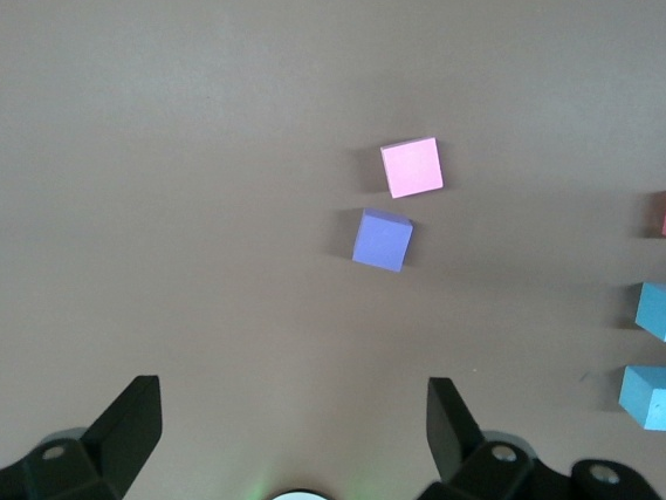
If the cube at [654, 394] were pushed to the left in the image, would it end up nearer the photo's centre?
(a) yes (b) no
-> a
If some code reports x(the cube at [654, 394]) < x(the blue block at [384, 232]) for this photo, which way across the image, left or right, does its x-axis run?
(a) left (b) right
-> a
